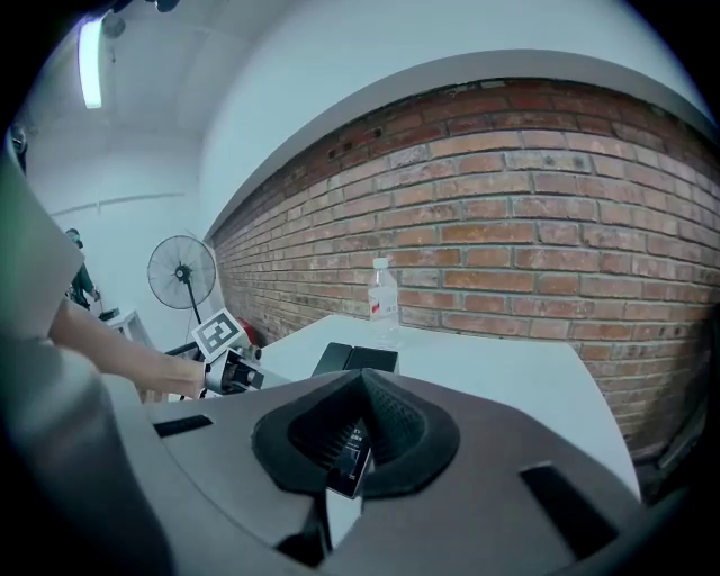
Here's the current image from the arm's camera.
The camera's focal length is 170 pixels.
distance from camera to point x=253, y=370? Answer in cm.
Roughly 18.9 centimeters.

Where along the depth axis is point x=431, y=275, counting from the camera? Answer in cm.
Roughly 45.2 centimeters.

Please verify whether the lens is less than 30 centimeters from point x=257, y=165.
No.

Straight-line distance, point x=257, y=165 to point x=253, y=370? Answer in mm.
Roughly 846 millimeters.

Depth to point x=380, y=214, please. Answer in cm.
Roughly 49.7 centimeters.

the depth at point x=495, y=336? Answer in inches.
Roughly 15.0 inches.

